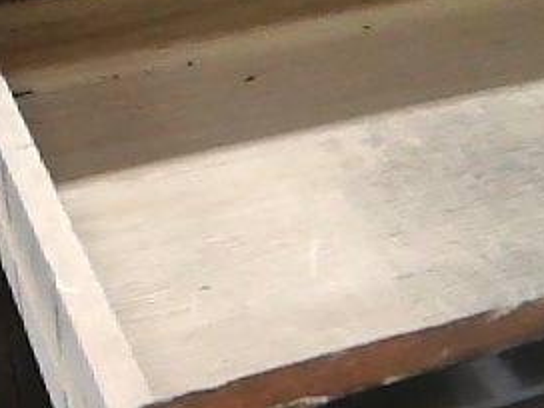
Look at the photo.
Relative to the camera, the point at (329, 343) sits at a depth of 283 millimeters.
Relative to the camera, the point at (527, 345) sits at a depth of 175 millimeters.
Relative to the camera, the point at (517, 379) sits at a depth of 179 millimeters.
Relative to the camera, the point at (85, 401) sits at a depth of 200 millimeters.
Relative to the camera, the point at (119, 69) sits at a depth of 381 millimeters.
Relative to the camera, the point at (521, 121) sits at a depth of 375 millimeters.
